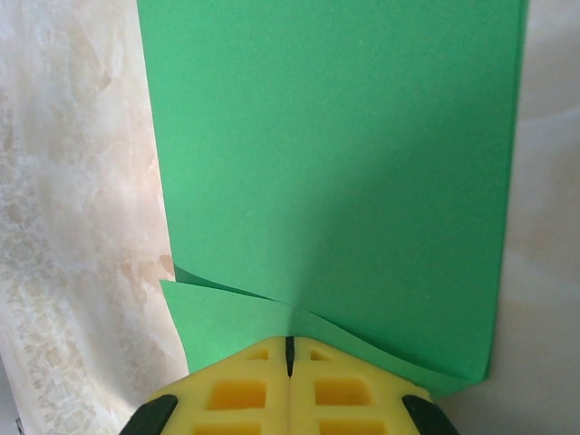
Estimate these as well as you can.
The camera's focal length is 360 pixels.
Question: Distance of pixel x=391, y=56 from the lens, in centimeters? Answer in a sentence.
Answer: It's roughly 6.2 cm from the lens.

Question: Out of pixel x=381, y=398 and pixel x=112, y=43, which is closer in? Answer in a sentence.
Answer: Pixel x=381, y=398 is nearer the lens.

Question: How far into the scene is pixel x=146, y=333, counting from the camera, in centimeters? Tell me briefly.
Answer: About 15.6 cm.

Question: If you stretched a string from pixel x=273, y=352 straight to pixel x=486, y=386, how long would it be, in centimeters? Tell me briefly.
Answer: Straight line: 4.3 cm.

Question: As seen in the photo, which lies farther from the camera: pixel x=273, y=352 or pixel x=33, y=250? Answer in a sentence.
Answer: Pixel x=33, y=250 sits farther back.

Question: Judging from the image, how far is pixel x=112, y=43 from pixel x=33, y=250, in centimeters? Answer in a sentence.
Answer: That's roughly 19.4 cm.

